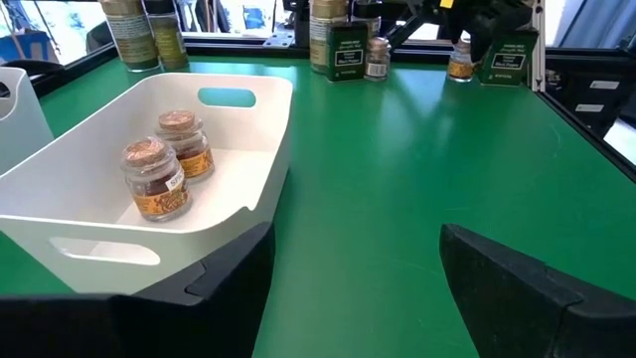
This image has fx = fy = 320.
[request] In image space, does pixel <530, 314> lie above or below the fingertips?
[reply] Below.
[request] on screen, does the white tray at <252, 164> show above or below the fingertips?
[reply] Above.
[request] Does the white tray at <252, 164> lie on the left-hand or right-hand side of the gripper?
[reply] Left.
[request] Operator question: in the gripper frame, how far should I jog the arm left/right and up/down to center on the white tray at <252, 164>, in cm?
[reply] Left by 8 cm, then down by 4 cm.
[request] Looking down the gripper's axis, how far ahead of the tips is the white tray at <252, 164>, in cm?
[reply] ~21 cm.
